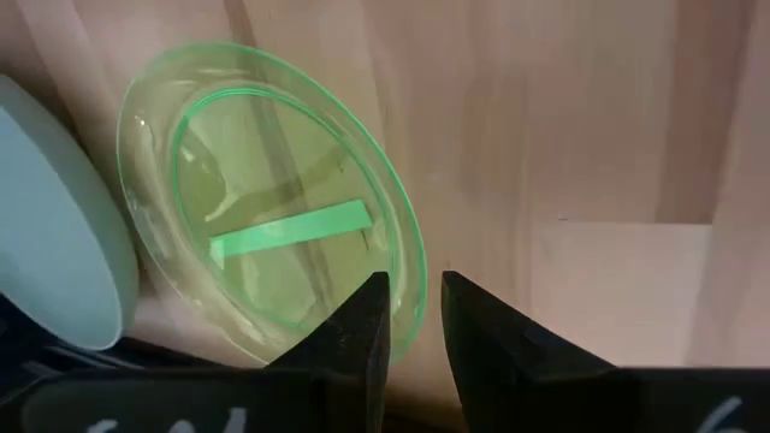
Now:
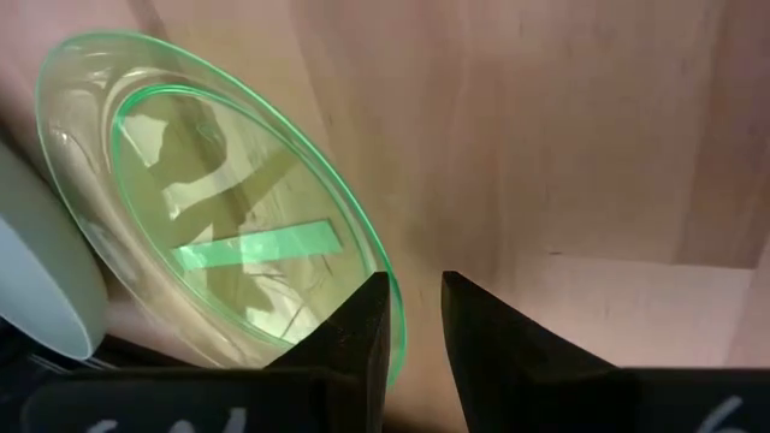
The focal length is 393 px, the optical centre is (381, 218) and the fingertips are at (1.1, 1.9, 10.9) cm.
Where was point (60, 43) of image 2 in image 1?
[159, 52]
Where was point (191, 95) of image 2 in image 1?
[263, 97]
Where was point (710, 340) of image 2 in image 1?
[678, 301]
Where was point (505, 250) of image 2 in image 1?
[522, 218]
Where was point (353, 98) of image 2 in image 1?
[409, 96]
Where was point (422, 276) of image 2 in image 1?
[449, 243]
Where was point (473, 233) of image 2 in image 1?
[496, 203]
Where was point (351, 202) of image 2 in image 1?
[390, 184]
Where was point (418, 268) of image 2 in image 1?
[446, 236]
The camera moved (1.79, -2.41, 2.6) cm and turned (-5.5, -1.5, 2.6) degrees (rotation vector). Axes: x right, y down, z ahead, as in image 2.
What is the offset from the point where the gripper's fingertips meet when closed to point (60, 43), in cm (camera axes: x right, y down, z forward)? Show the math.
In image 1: (159, 52)
Lens distortion: small
Corrected for the turn = (159, 52) rotated by (5.5, 1.5, -2.6) degrees = (154, 19)
Parallax in x = 154 - 60 = 94 px
Pixels from centre = 154 - 381 = -227 px
Depth = (focal length * move right - pixels from centre * move ahead) / parallax = (393 * 1.79 - (-227) * 2.6) / 94 = (703.47 - (-590.2)) / 94 = 1293.67 / 94 = 13.8 cm
Right of the camera ≈ -11.5 cm
Down from the camera ≈ -6.2 cm
From the fingertips = (right, down, depth) - fingertips = (-11.5, -6.2, 13.8) - (1.1, 1.9, 10.9) = (-12.6, -8.1, 2.9) cm
Is that point where the fingertips would close? no
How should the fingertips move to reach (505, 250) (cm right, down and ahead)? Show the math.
In image 1: (522, 218)
Lens distortion: small
Corrected for the turn = (522, 218) rotated by (5.5, 1.5, -2.6) degrees = (534, 173)
Parallax in y = 173 - 250 = -77 px
Pixels from centre = 173 - 218 = -45 px
Depth = (focal length * move down - pixels from centre * move ahead) / parallax = (393 * (-2.41) - (-45) * 2.6) / (-77) = (-947.13 - (-117)) / (-77) = -830.13 / (-77) = 10.8 cm
Right of the camera = (x - centre x) * depth / focal length = (505 - 381) * 10.8 / 393 = 3.4 cm
Down from the camera = (y - centre y) * depth / focal length = (250 - 218) * 10.8 / 393 = 0.9 cm
From the fingertips = (right, down, depth) - fingertips = (3.4, 0.9, 10.8) - (1.1, 1.9, 10.9) = (2.3, -1.0, -0.1) cm
Is that point where the fingertips would close? maybe
